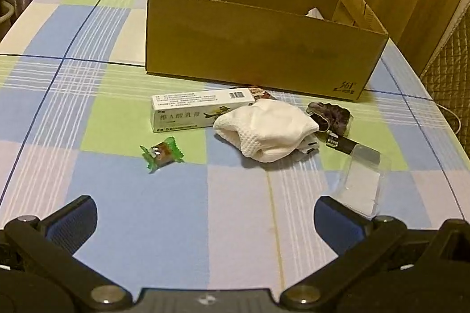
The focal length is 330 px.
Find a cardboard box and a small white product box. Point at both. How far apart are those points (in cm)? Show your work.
Cardboard box: at (226, 17), depth: about 41.1 cm
Small white product box: at (174, 111), depth: about 39.0 cm
Gap in the image plane: about 13.6 cm
Depth gap = 41.1 - 39.0 = 2.1 cm
Straight-line distance = sqrt(gap in the image plane^2 + depth gap^2) = sqrt(13.6^2 + 2.1^2) = 13.8 cm
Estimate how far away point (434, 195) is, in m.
0.388
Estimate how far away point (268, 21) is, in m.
0.411
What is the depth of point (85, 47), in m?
0.509
